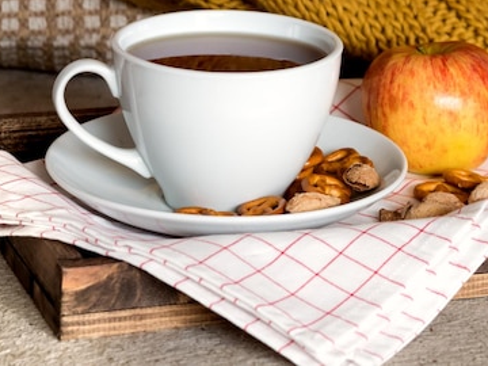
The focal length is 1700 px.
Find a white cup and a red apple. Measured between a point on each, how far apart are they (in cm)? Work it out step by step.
White cup: pixel (213, 107), depth ~ 69.6 cm
Red apple: pixel (437, 103), depth ~ 81.5 cm
Gap in the image plane ~ 10.1 cm
Depth gap = 81.5 - 69.6 = 11.9 cm
Total distance = sqrt(gap in the image plane**2 + depth gap**2) = sqrt(10.1**2 + 11.9**2) = 15.6 cm
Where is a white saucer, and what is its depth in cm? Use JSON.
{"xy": [160, 218], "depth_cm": 67.9}
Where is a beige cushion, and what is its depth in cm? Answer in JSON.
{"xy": [63, 2], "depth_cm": 98.0}
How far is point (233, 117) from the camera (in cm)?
69.9
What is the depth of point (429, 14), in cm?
91.5
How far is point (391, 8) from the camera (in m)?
0.91
